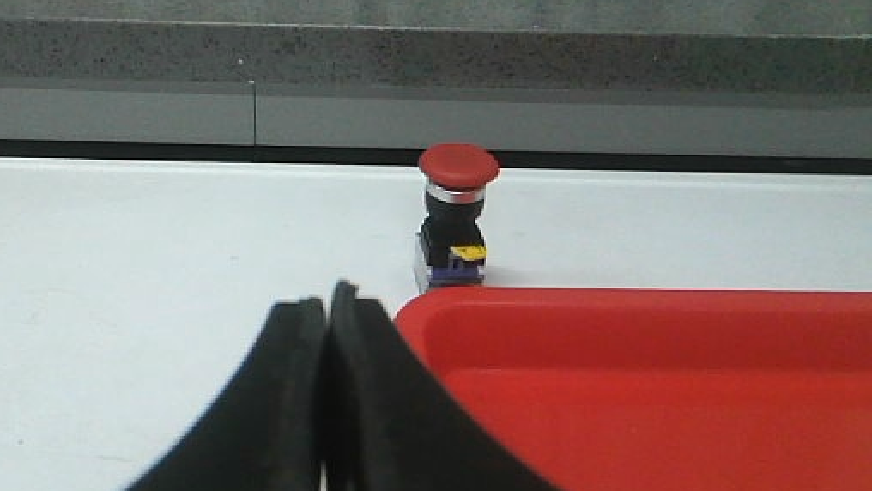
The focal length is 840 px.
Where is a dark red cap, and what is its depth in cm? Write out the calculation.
Pixel: (454, 165)
Edge pixels: (419, 167), (498, 167)
Apparent size = 498 - 419 = 79 px
Physical size ~ 3.7 cm
Depth = focal length * physical size / apparent size = 840 * 3.7 / 79 = 39.3 cm
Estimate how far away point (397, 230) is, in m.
0.495
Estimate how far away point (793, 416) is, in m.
0.360
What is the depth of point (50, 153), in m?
0.578
